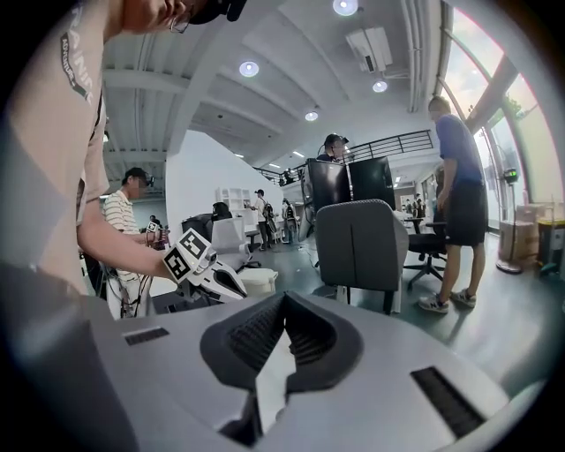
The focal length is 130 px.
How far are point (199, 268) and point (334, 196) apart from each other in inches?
40.78

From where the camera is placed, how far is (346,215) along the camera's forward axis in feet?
1.687

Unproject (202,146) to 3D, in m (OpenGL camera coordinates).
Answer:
(-2.206, 2.122, -2.918)

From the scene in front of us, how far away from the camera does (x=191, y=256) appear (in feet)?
0.709

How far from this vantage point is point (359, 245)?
51.2 cm

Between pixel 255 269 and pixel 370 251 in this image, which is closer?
pixel 370 251

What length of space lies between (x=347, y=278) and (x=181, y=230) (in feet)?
8.732

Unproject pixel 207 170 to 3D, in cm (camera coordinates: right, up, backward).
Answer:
(-203.2, 144.3, -303.2)

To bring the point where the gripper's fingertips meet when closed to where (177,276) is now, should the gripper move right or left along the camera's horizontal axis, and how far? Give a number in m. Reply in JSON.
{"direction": "left", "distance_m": 0.205}

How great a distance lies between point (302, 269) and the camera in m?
2.011

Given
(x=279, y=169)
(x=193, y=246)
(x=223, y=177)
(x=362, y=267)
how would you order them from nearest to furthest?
(x=193, y=246)
(x=362, y=267)
(x=223, y=177)
(x=279, y=169)

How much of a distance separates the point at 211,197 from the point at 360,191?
3.287 meters

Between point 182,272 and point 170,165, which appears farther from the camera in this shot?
point 170,165

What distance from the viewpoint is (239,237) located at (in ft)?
5.382

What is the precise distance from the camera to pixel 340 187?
1.064m

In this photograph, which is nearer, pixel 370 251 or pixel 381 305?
pixel 370 251

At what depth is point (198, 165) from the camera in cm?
282.5

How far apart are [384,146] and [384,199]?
5.108 meters

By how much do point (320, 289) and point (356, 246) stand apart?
1027mm

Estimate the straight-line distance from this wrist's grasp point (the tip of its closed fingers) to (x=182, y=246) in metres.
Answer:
0.211

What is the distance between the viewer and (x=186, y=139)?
251.5 centimetres

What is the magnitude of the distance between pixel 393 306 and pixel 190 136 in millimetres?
4772

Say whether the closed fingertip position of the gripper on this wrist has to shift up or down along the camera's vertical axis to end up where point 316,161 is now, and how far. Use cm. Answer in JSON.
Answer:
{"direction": "up", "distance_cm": 56.1}

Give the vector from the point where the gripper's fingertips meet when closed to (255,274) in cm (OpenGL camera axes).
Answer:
(-22.2, -32.8, -88.0)

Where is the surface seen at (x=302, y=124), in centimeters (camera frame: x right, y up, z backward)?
(89.4, 525.3, -582.3)

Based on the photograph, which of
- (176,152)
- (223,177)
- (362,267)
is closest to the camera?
(362,267)

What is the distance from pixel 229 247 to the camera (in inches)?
64.13
